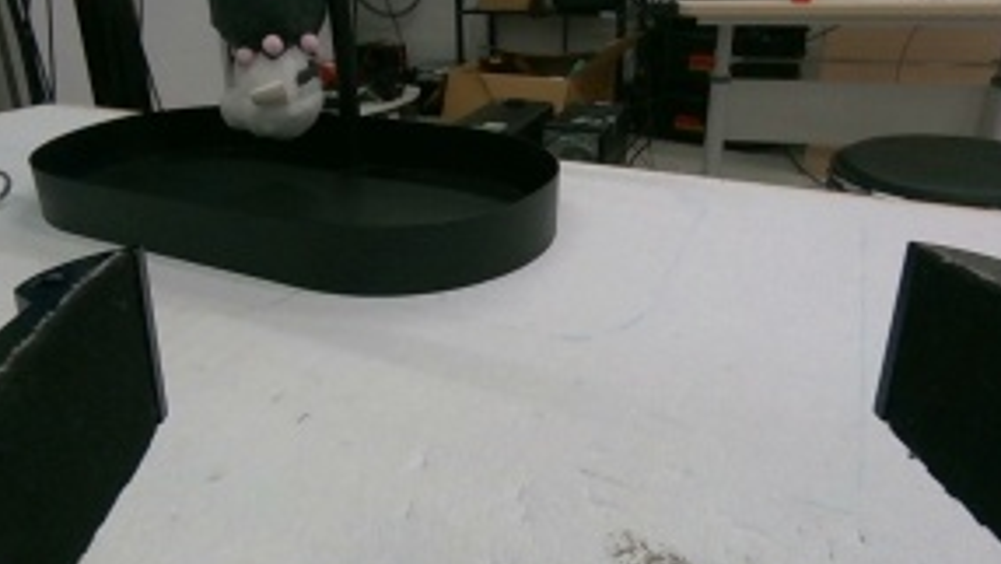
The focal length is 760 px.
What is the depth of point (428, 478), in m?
0.20
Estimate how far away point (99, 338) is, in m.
0.08
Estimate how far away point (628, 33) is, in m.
2.98
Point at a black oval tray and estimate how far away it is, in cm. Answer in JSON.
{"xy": [383, 204], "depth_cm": 40.0}
